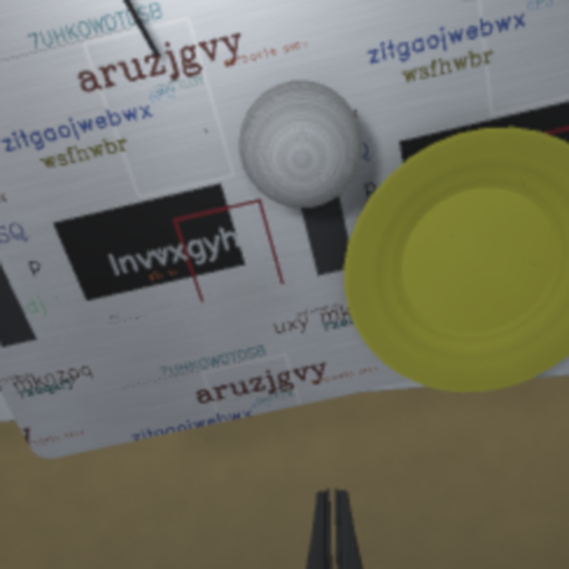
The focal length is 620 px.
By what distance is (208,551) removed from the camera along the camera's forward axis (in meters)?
1.362

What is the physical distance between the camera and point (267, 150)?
1.026 ft

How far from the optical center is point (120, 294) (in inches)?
16.26

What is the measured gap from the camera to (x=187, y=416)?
1.479 feet

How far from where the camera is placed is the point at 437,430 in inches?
48.44

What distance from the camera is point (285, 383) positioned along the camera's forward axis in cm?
43.9
